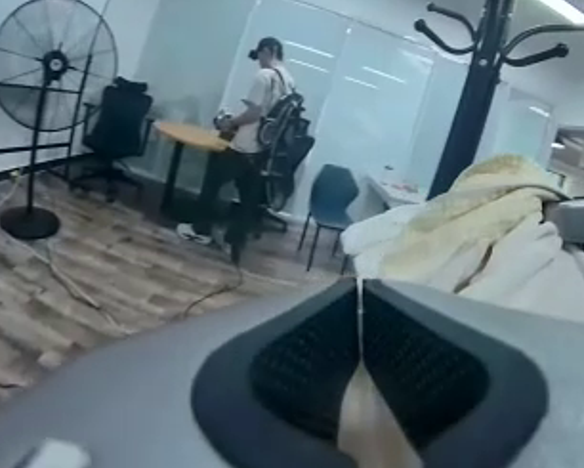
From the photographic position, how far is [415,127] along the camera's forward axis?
2.906 meters

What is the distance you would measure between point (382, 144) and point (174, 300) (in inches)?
99.49

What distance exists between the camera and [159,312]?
1.577m

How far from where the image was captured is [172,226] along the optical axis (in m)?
2.453

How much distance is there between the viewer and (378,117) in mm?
2893

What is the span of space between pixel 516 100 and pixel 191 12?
415.1cm

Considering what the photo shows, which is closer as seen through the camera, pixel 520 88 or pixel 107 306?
pixel 107 306

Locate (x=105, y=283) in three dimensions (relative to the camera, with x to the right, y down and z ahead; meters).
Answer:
(-1.039, 0.323, 1.608)

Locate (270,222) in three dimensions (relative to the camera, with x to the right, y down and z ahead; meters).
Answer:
(-0.231, -0.116, 3.116)

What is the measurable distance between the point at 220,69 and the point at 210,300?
2316mm

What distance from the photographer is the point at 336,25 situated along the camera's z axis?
2.513m

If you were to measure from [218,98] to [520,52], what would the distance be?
3678 millimetres

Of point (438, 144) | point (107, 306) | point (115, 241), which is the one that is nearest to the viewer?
point (107, 306)

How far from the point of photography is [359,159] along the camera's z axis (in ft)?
10.122

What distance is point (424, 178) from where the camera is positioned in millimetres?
3129

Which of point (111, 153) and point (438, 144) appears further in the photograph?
point (438, 144)

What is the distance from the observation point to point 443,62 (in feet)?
8.451

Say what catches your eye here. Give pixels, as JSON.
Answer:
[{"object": "yellow garment", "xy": [476, 222]}]
